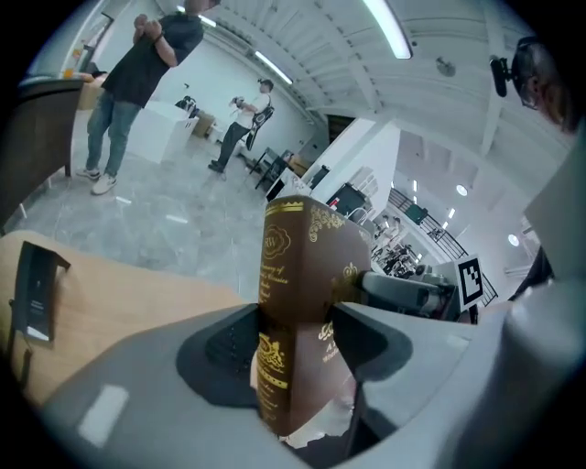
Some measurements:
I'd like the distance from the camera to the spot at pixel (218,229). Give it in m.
1.235 m
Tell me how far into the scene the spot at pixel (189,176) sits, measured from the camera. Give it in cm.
145.1 cm
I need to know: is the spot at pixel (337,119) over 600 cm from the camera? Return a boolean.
False
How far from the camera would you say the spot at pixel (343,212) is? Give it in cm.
209.0 cm
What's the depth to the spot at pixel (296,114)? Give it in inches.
142.6 in
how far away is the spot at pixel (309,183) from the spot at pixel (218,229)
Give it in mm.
1586 mm
